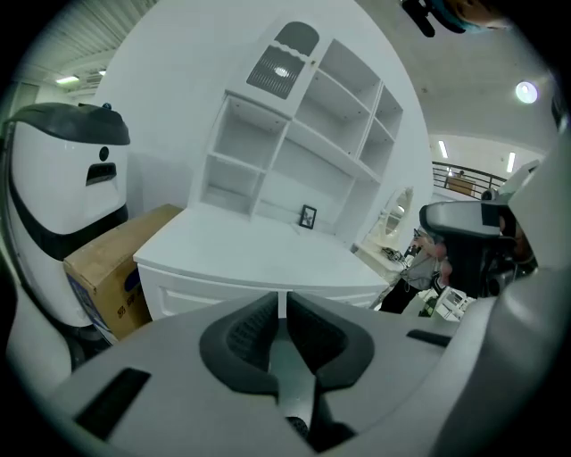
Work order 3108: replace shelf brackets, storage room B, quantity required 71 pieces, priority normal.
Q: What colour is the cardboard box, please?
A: The cardboard box is brown.
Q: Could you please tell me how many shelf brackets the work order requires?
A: 71 pieces
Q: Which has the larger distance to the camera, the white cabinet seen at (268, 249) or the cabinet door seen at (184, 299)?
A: The more distant is the white cabinet.
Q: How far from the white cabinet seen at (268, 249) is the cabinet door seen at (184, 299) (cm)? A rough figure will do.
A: Roughly 31 cm in a straight line.
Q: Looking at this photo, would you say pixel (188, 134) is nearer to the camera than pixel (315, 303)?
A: no
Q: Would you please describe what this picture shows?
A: A wide-angle view past a dark gripper shows a white cabinet with open shelves in a bright indoor space, with a cardboard box beside it and robotic equipment nearby.
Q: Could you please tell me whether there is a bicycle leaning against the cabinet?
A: No, there isn't.
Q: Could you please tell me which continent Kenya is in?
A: Kenya is in Africa.
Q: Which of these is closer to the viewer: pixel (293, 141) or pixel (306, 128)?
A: Closer: pixel (306, 128)
